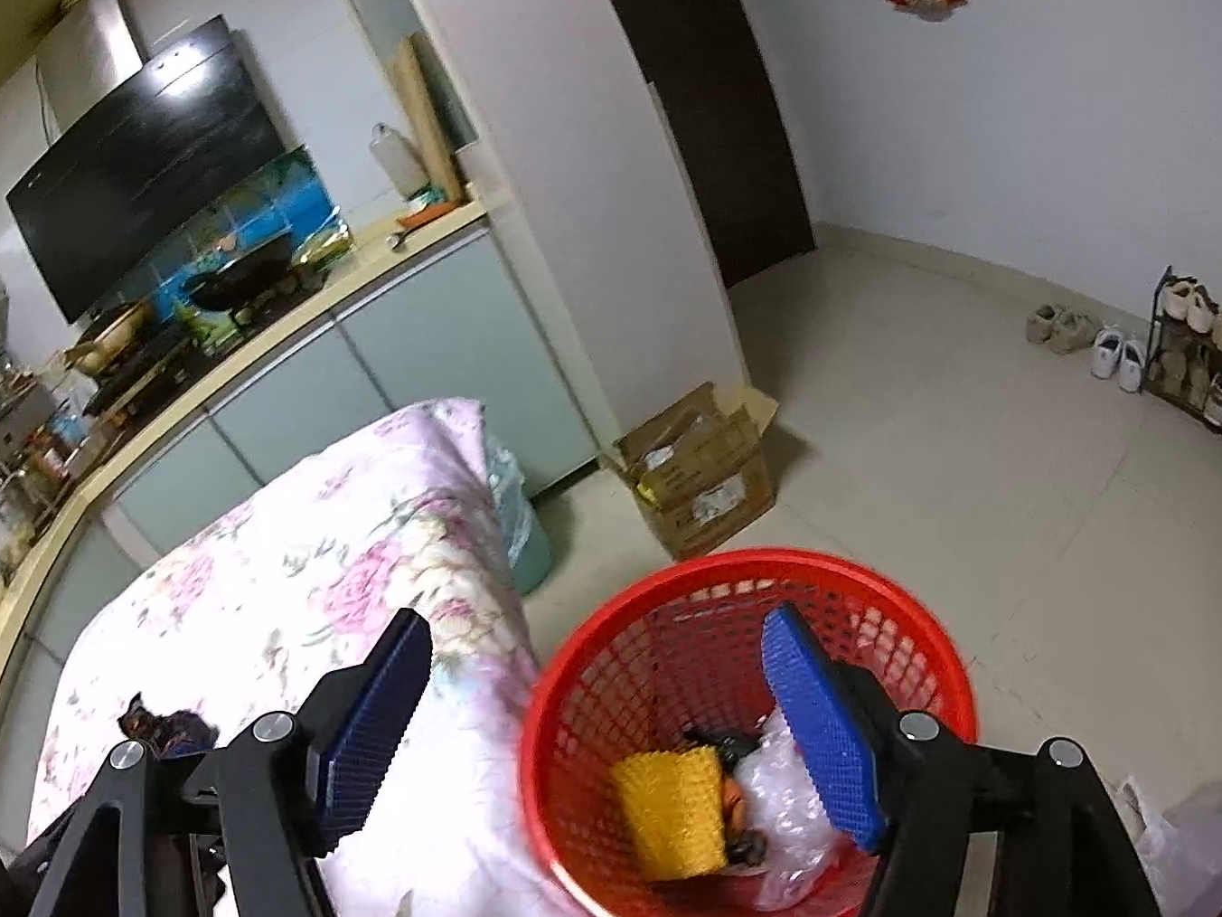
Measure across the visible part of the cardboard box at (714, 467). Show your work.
Real size ≈ 29.5 cm
Edge pixels: (671, 406), (751, 520)
Size in the image = sqrt((751 - 671)^2 + (520 - 406)^2) = 139 px
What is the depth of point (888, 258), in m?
1.83
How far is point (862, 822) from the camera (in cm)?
6.2
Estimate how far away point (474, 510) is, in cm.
44.8
